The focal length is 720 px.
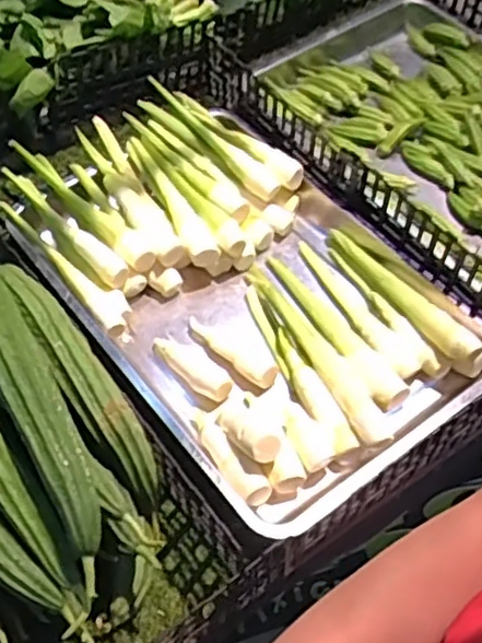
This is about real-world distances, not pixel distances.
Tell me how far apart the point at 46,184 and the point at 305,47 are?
460 mm

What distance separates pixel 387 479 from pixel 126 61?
650 millimetres

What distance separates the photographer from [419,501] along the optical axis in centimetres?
87.8

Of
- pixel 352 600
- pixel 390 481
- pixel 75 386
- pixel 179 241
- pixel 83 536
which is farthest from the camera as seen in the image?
pixel 179 241

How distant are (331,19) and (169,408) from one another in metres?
0.682

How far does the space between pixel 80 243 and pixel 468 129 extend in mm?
553

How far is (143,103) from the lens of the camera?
1.027 m

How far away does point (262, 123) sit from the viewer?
1.027 meters

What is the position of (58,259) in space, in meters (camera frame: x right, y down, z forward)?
(-0.228, -0.077, 0.891)

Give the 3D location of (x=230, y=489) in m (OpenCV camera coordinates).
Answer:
(-0.011, 0.175, 0.744)

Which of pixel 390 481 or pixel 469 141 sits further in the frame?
pixel 469 141

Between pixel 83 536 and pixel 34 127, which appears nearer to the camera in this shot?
pixel 83 536

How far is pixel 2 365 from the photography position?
63.6 cm

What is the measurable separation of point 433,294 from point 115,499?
1.543 feet

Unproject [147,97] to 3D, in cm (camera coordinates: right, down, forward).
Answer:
(-13.4, -31.4, 103.1)

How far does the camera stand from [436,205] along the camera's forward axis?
101.6cm

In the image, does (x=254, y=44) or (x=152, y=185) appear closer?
(x=152, y=185)

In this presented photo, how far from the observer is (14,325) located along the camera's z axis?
663 mm

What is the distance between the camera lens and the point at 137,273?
906 mm

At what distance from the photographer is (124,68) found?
100.4 cm

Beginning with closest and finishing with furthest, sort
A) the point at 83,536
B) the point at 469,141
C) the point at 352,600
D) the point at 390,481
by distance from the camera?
the point at 352,600
the point at 83,536
the point at 390,481
the point at 469,141

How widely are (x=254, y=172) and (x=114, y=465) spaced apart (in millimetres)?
462

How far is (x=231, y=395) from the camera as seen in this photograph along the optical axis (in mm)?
852
